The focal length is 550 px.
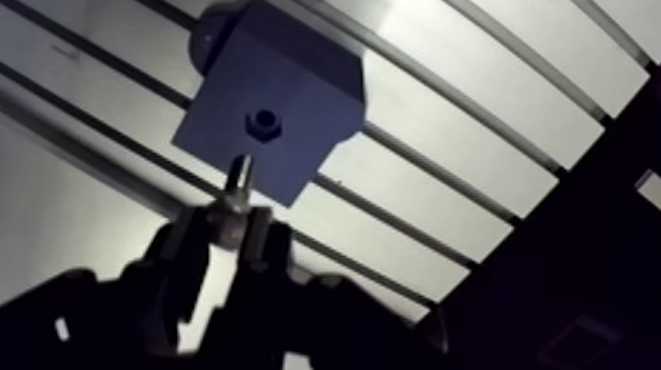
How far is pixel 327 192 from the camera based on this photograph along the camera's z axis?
0.379m

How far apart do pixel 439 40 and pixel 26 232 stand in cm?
34.6

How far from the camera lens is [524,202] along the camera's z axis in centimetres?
37.7

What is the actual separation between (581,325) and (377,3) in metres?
1.803

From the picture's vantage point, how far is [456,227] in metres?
0.391

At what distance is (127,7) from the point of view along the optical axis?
312 millimetres

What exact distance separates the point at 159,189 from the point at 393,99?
17.9cm

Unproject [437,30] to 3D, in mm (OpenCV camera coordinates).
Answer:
(64, -92, 315)

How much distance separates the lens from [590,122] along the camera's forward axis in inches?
13.43

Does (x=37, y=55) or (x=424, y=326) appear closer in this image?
(x=37, y=55)

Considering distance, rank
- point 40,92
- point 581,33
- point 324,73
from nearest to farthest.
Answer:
1. point 324,73
2. point 581,33
3. point 40,92

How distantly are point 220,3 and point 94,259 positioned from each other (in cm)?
22.8

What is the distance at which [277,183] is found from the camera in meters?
0.294

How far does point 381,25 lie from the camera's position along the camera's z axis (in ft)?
1.033

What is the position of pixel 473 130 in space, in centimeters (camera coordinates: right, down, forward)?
(9.4, -3.5, 35.0)

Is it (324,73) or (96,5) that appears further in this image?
(96,5)

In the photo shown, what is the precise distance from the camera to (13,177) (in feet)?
1.210

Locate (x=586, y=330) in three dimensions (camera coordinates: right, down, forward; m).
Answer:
(0.925, 0.531, 1.780)

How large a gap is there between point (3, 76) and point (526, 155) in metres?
0.376

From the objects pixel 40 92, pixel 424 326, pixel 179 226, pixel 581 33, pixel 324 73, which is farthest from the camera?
pixel 424 326

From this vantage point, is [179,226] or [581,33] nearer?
[179,226]

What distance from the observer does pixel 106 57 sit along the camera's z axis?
13.19 inches

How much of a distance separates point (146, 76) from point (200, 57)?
0.052m
